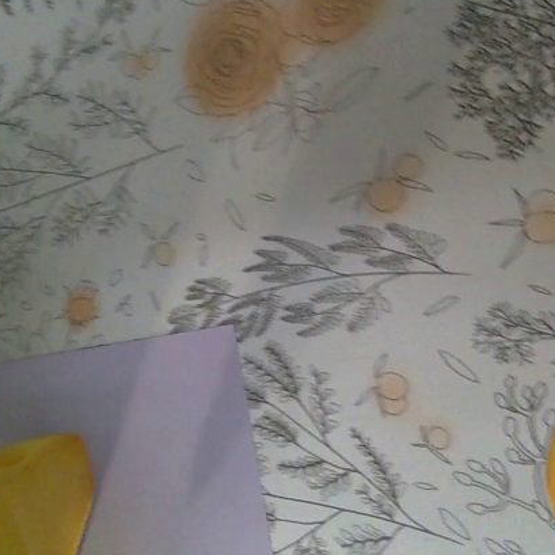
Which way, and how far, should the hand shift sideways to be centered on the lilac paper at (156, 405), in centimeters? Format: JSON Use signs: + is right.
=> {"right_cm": -6.1}
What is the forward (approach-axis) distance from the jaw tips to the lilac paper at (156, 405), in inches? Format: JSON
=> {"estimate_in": 3.6}
